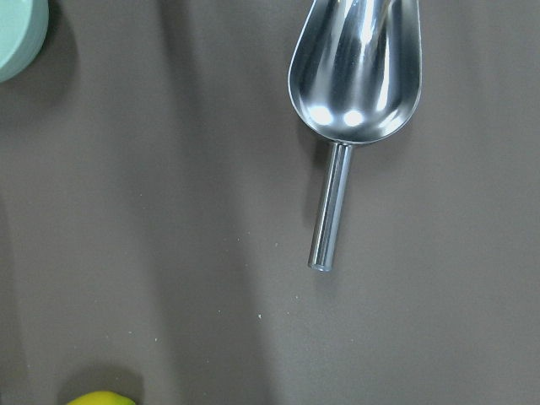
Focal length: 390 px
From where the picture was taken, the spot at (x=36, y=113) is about 0.344 meters away.
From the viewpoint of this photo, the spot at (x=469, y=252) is 0.327 meters away.
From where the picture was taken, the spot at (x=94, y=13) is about 0.334 meters away.
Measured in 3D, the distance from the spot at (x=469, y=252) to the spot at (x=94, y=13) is 0.378 meters.
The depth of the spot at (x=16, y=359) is 0.362 meters.
